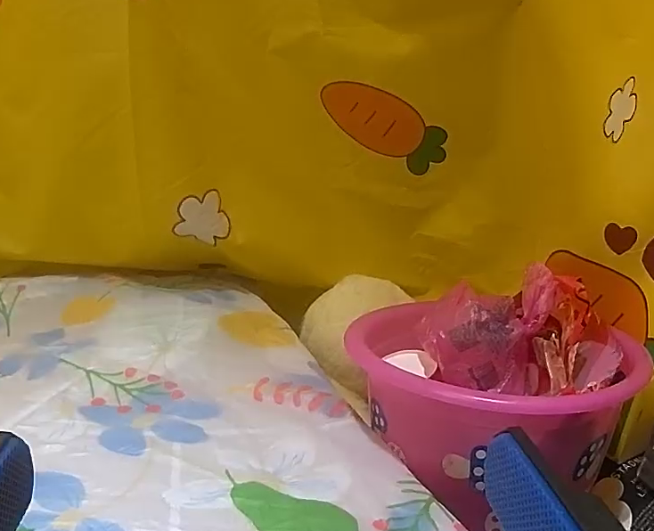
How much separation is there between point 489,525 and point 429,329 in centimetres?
14.5

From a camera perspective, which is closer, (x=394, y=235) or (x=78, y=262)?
(x=78, y=262)

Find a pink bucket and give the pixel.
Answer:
(498,419)

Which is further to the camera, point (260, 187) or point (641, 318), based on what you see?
point (260, 187)

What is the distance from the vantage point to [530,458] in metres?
0.097

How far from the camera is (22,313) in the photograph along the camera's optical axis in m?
0.530

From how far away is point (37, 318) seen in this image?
1.729 feet

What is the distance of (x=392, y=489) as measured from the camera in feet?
1.074

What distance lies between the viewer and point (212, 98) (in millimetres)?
571

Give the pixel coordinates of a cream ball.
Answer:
(354, 312)

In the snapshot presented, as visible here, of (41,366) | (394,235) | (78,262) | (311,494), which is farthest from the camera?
(394,235)

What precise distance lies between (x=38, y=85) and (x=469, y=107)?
1.673 feet

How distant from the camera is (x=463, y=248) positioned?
72.2 cm

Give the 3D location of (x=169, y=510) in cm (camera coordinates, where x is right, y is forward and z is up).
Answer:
(-9.0, 29.2, -14.5)

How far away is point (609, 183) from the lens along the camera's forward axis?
51.4 cm

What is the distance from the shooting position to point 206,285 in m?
0.634

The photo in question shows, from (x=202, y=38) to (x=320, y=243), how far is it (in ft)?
0.918

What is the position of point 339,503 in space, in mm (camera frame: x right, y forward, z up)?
(10, 316, -145)

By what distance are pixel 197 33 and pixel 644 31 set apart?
18.74 inches
